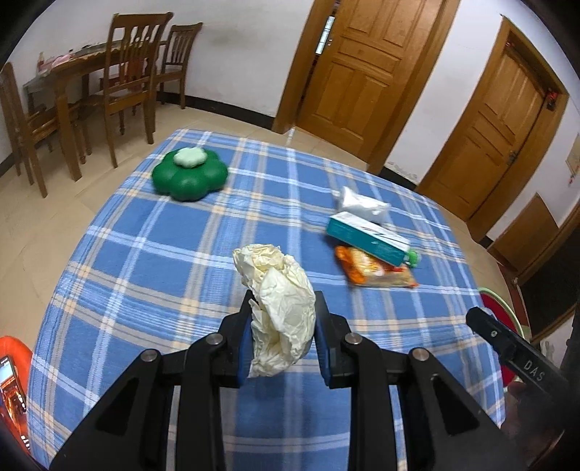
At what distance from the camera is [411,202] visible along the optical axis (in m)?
0.389

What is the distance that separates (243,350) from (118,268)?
0.162 m

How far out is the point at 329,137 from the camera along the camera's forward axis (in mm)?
1904

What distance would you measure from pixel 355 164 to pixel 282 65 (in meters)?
1.039

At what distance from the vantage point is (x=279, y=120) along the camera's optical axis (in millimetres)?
1690

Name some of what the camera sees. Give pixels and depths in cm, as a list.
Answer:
- white packet (363, 205): 27.9 cm
- green flower-shaped box (189, 174): 22.4 cm
- blue plaid tablecloth (163, 261): 17.9 cm
- orange snack bag (373, 270): 20.8 cm
- teal carton (366, 237): 21.3 cm
- crumpled cream paper wad (279, 301): 9.4 cm

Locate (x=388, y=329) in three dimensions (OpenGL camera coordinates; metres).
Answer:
(0.101, -0.089, -0.193)

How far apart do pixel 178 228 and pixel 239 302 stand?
3.89 inches

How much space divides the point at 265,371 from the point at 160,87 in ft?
8.664

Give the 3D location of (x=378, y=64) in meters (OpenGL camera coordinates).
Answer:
(0.743, 1.425, -1.283)

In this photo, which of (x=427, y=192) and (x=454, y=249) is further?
(x=427, y=192)

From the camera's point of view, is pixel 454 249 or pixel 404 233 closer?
pixel 404 233

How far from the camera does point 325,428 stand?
0.397 feet

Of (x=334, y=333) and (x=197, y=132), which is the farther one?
(x=197, y=132)

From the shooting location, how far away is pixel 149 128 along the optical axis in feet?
3.865

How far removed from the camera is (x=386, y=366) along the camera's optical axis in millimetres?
63

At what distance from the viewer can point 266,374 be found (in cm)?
9.3

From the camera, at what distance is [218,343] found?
0.071m
